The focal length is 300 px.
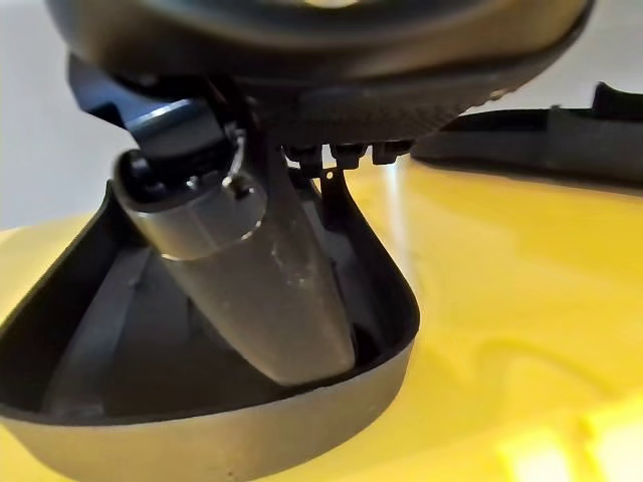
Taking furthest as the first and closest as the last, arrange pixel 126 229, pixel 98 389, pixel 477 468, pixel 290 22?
pixel 126 229 > pixel 98 389 > pixel 477 468 > pixel 290 22

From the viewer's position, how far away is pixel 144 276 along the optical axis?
0.648 feet

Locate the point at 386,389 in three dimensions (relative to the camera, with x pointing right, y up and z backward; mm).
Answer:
(22, -47, -102)

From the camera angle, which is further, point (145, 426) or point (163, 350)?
point (163, 350)

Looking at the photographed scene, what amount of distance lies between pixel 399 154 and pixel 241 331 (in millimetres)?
81

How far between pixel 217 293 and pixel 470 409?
9.4 centimetres

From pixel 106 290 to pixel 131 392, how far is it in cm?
8.2

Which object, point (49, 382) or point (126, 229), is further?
point (126, 229)

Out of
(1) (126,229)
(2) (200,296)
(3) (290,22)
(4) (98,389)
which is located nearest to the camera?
(3) (290,22)

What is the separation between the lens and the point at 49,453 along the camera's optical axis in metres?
0.090

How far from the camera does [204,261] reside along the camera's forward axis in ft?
0.183

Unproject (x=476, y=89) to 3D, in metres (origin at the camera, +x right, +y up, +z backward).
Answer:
(0.026, 0.027, -0.051)

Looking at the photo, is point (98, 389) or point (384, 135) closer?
point (384, 135)

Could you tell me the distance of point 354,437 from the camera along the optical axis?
0.315 feet

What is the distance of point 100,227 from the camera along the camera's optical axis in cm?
20.1

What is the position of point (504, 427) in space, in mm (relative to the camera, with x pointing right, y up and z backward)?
(58, -56, -95)

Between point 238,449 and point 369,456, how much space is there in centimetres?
4.1

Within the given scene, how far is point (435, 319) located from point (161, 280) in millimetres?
164

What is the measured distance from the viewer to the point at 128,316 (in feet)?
0.562

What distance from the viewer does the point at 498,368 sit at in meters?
0.112

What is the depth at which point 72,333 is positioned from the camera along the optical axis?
156mm

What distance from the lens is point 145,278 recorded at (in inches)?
7.71
